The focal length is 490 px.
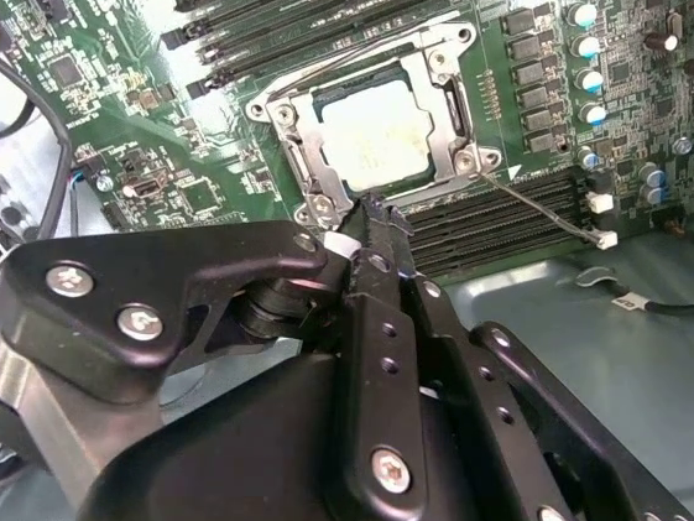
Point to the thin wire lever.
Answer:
[553, 217]

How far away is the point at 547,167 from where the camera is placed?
229 mm

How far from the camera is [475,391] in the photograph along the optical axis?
86 millimetres

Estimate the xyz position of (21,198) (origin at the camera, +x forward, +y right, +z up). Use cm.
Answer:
(26.2, -17.7, 3.4)

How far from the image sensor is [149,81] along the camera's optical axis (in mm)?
214

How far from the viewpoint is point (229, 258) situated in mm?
93

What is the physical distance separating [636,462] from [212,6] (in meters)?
0.204

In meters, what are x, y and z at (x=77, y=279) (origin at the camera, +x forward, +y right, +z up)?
(0.070, -0.039, -0.003)

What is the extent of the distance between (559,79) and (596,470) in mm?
170

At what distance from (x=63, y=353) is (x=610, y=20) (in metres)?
0.222

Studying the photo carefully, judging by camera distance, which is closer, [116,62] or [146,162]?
[116,62]

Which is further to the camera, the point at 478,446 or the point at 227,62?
the point at 227,62

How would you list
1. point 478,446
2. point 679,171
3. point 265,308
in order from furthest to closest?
point 679,171 > point 265,308 > point 478,446

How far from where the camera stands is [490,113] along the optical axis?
21.6cm

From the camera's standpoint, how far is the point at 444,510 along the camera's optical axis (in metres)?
0.069

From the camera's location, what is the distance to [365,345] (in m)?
0.084

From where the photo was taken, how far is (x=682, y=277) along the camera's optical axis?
0.214 m

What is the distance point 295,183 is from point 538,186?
11.5 centimetres
